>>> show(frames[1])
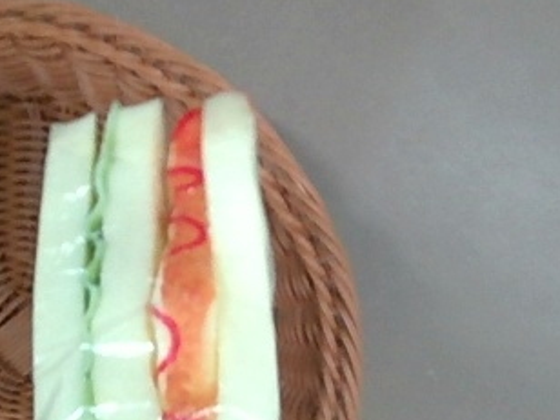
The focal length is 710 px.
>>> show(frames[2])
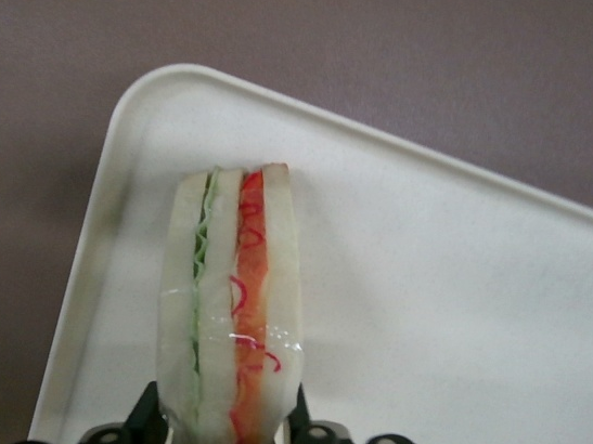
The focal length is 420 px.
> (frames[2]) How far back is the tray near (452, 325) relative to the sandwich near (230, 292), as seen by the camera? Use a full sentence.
The distance from the camera to the tray near (452, 325) exceeds that to the sandwich near (230, 292) by 7.3cm.
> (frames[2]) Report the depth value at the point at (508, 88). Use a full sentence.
The point at (508, 88) is at a depth of 18.9cm.
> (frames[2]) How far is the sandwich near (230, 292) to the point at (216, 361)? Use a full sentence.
The real-world distance between the sandwich near (230, 292) and the point at (216, 361) is approximately 2.1cm.
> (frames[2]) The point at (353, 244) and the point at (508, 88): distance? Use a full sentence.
Measured in 3D, the distance from the point at (353, 244) to the point at (508, 88) is 9.7cm.
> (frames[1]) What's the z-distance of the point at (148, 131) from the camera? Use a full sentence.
The point at (148, 131) appears at a camera distance of 14.6cm.
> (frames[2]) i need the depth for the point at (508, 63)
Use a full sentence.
Along the camera's viewing axis, the point at (508, 63) is 18.8cm out.
